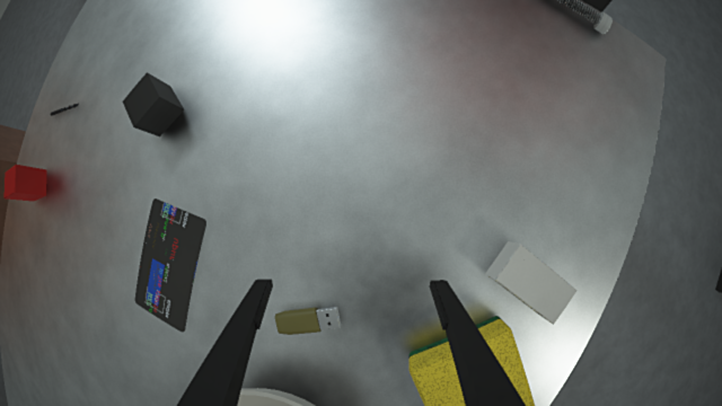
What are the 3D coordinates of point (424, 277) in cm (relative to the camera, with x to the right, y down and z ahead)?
(3.6, 4.2, 17.8)

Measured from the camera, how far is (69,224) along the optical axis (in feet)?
0.728

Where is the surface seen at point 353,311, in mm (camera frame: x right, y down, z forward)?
(-4, 63, 182)

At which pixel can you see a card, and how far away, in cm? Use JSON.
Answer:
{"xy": [169, 263], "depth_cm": 20.0}

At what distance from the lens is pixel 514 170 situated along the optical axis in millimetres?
175

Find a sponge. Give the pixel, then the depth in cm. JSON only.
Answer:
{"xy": [441, 370], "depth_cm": 15.0}

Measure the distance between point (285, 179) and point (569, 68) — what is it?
0.657ft

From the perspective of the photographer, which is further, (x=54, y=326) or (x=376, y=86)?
(x=54, y=326)

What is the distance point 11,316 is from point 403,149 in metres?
0.545

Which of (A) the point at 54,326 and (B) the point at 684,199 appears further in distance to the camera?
(B) the point at 684,199

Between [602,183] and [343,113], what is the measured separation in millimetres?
171

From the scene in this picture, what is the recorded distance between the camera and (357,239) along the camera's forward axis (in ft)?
0.606

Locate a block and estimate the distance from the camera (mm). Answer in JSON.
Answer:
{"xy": [531, 281], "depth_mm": 149}

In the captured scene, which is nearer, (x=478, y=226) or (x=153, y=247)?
(x=478, y=226)

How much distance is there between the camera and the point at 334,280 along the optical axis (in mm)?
185

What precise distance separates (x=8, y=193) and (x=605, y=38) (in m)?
0.552

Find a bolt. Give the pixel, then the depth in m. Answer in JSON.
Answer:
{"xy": [588, 14], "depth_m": 0.163}

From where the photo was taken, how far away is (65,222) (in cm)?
22.3

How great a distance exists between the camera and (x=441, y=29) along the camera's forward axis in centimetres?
18.6

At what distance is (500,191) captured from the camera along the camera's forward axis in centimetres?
17.5

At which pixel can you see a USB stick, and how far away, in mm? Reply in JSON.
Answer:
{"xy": [307, 320], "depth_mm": 178}

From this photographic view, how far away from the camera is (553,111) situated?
17.3cm
